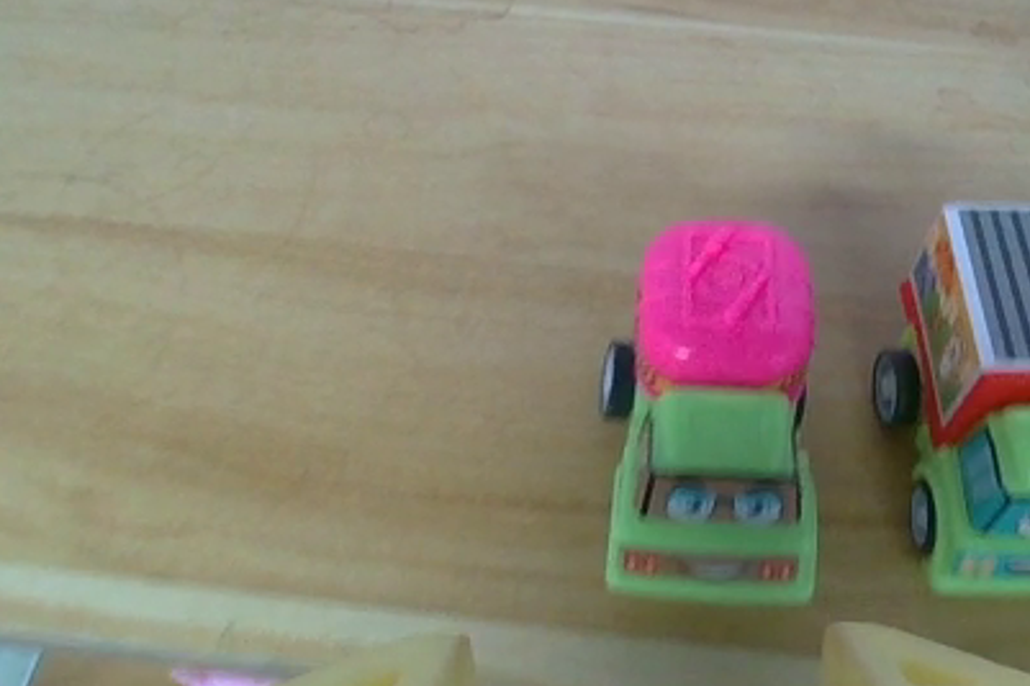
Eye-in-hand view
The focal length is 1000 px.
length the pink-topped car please 5.5 centimetres
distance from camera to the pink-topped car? 13.3 centimetres
